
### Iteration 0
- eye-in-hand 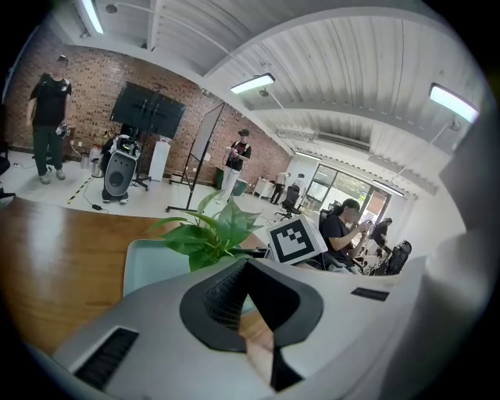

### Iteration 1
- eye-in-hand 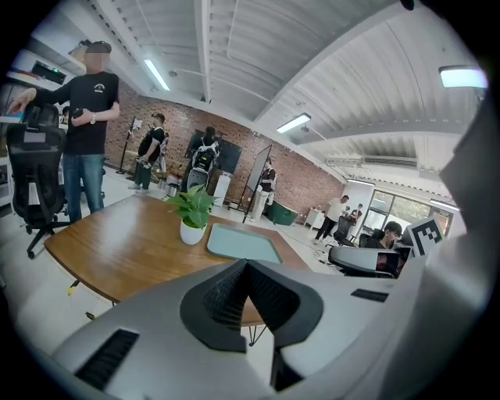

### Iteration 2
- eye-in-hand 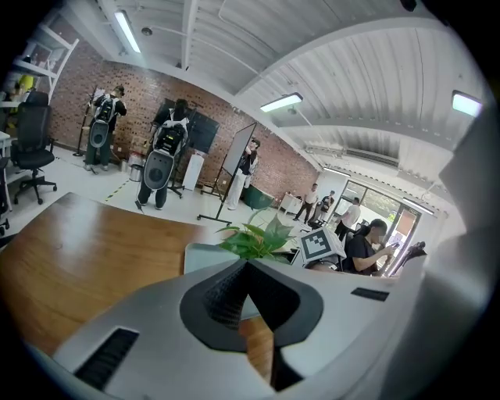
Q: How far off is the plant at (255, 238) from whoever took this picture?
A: About 0.28 m
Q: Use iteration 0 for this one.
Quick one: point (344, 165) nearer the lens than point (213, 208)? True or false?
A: False
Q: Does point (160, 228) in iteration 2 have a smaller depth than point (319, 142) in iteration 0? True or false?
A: True
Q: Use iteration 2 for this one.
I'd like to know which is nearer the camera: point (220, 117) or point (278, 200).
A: Point (220, 117)
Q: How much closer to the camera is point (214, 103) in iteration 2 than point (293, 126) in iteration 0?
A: 1.13 m
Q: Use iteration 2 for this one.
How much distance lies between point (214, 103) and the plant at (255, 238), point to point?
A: About 3.42 m
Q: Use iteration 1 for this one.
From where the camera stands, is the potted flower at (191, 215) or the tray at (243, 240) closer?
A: The potted flower
